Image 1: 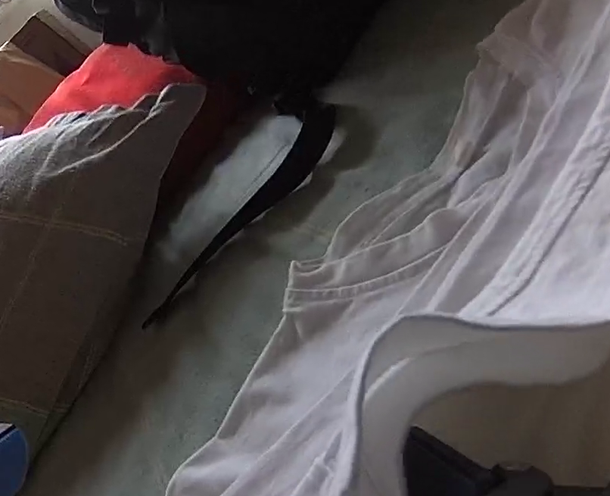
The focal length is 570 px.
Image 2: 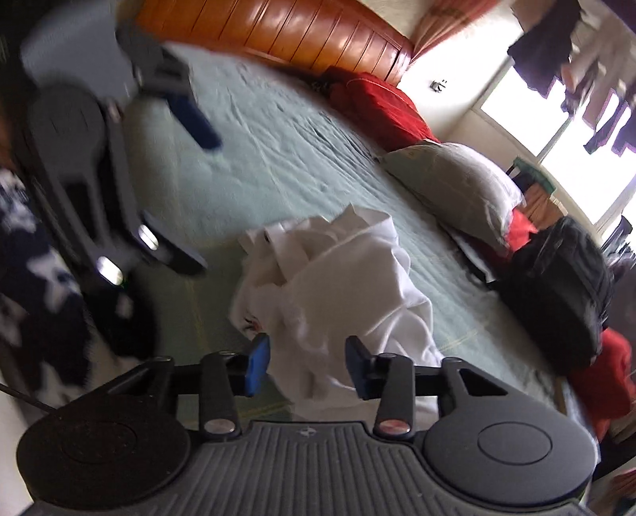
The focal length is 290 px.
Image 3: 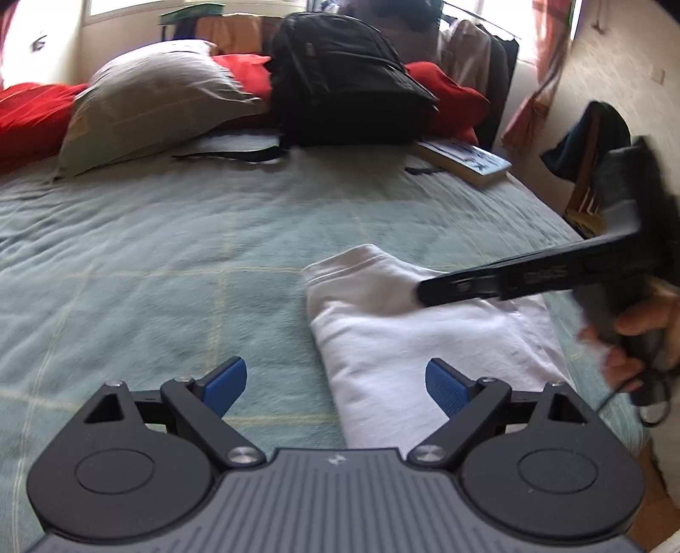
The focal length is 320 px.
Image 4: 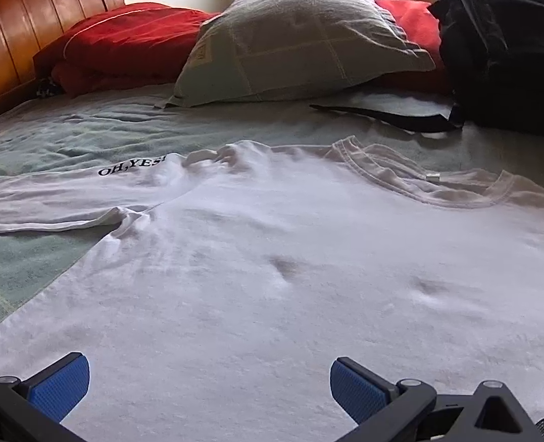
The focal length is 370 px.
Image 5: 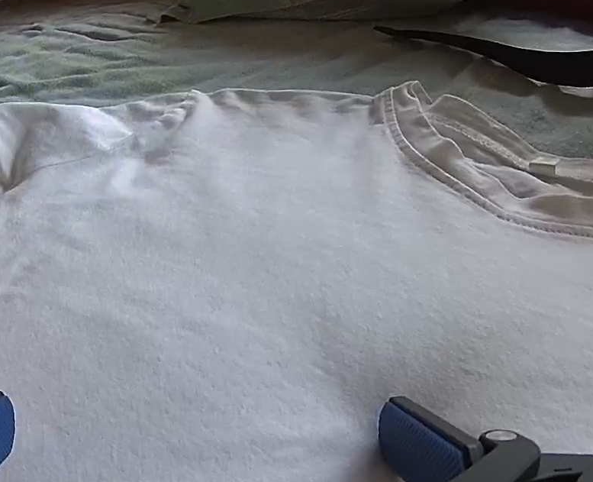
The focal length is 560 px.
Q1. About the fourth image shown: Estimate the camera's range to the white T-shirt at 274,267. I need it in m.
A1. 0.248 metres

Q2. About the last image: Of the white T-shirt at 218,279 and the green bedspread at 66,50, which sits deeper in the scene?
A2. the green bedspread

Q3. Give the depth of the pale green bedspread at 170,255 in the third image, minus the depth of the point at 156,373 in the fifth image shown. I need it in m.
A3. 0.134 metres

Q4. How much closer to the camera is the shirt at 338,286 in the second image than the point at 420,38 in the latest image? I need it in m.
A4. 0.251 metres

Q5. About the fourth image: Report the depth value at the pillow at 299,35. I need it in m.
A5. 0.567 metres

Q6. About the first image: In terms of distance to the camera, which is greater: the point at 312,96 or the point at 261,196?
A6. the point at 312,96

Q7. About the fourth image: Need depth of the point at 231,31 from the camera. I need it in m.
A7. 0.624 metres

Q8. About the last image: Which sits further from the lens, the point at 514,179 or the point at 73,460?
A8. the point at 514,179

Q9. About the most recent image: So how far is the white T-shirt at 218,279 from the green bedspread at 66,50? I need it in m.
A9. 0.455 metres

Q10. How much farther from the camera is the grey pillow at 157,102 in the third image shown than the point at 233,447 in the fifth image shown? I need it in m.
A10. 0.322 metres

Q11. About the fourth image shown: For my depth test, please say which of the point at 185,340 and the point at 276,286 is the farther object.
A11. the point at 276,286

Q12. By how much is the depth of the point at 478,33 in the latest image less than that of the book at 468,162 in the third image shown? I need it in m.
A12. 0.208 metres

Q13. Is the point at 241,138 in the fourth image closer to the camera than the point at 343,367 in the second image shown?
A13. no

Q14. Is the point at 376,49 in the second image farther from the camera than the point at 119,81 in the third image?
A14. yes

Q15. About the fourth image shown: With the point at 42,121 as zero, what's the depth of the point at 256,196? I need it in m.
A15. -0.394 metres

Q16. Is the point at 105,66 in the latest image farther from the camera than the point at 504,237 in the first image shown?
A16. yes

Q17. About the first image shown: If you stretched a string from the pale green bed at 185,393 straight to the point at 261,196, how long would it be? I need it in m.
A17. 0.159 metres

